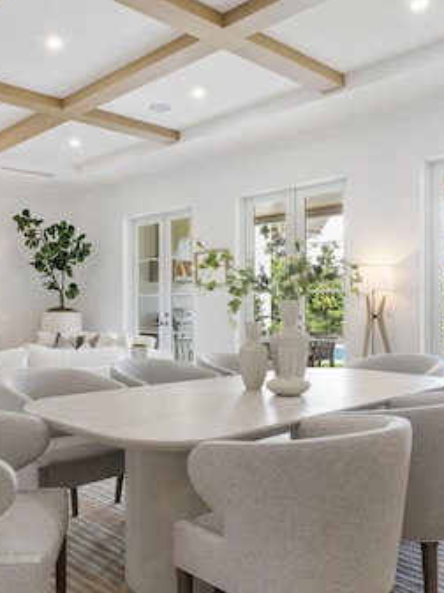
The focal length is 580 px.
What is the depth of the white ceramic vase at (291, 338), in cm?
247.5
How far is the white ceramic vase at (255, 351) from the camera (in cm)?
256.2
